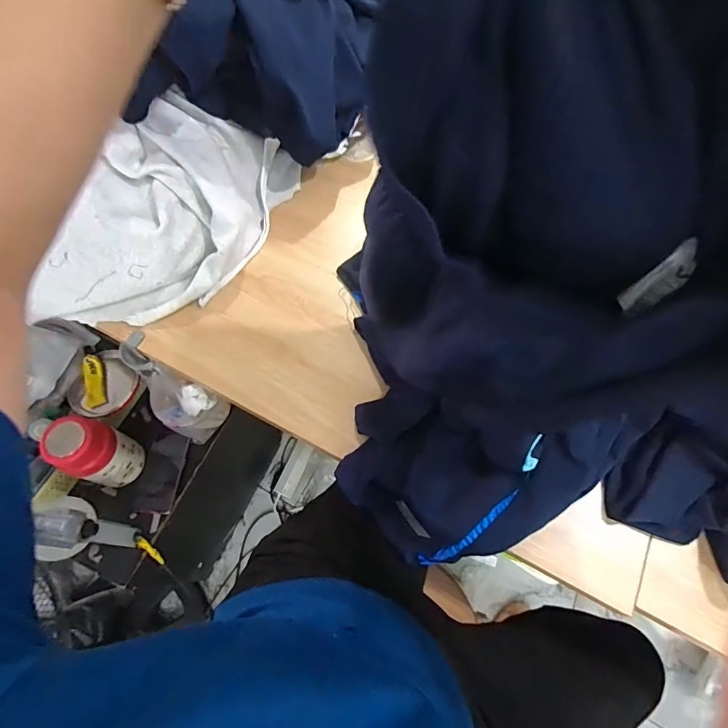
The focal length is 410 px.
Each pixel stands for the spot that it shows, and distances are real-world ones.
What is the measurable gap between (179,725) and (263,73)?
2.194 feet

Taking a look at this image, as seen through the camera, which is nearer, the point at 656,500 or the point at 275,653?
the point at 275,653

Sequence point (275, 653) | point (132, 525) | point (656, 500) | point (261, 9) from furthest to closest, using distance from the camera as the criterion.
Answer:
point (132, 525), point (261, 9), point (656, 500), point (275, 653)

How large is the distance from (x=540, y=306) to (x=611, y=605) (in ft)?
1.28

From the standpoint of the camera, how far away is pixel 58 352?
0.80m

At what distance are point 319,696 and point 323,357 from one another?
406mm

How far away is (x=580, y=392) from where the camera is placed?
0.31 metres

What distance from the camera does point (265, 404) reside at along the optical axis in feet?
1.82

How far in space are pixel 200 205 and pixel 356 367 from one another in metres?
0.32

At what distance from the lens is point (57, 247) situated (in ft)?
1.85

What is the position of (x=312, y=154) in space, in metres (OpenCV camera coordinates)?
(-0.079, -0.322, 0.635)

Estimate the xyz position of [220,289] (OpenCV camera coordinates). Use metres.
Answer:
(-0.214, -0.111, 0.617)

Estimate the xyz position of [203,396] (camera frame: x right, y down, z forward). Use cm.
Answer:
(-27.2, 5.6, 70.3)

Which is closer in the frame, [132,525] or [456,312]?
[456,312]

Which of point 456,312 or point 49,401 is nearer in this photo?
point 456,312

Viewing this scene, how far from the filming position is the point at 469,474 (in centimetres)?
50.4

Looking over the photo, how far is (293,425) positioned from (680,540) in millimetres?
460

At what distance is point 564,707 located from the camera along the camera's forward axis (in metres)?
0.45

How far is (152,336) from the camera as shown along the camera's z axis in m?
0.59

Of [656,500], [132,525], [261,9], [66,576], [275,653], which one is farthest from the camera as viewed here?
[66,576]

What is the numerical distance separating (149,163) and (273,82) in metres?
0.21

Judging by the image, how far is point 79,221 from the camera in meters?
0.56

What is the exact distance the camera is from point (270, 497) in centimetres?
127.2
